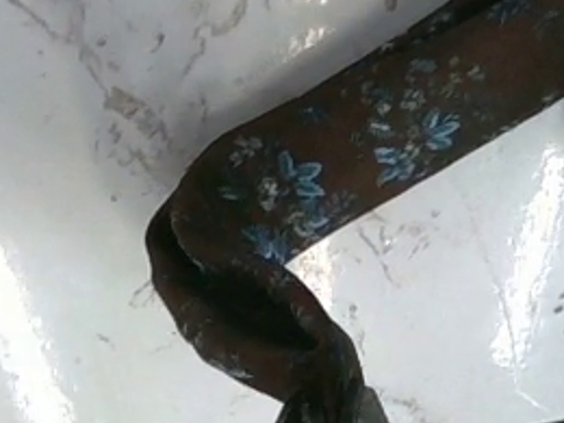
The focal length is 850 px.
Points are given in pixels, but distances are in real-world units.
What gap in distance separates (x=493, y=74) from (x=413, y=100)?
0.017m

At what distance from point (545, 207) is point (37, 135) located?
12.5 centimetres

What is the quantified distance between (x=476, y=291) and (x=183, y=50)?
110mm

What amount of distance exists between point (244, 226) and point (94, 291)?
0.046 m

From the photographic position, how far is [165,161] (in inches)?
7.23

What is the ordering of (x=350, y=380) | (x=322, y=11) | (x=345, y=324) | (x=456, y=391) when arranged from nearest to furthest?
(x=350, y=380) → (x=322, y=11) → (x=345, y=324) → (x=456, y=391)

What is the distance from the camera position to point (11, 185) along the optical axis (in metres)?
0.179

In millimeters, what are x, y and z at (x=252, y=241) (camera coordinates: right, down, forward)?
(-6, 7, 177)

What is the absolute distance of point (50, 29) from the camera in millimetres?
161

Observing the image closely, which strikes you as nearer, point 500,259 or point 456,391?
point 500,259

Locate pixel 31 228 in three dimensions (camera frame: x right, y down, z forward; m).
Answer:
(-0.053, 0.004, 0.186)

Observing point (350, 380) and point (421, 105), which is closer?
point (350, 380)

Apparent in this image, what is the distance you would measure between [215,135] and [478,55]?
56mm

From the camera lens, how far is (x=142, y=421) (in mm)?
235

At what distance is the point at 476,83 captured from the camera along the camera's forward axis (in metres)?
0.173

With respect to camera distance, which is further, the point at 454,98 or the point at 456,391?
the point at 456,391

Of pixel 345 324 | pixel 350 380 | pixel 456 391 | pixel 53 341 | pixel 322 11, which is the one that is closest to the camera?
pixel 350 380

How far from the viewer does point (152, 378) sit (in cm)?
22.5

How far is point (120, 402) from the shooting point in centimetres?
22.8

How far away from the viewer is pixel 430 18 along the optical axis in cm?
17.5

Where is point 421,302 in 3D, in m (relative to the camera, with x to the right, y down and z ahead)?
(0.038, 0.025, 0.231)

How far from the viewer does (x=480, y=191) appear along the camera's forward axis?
0.210m

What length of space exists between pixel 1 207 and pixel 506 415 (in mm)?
178
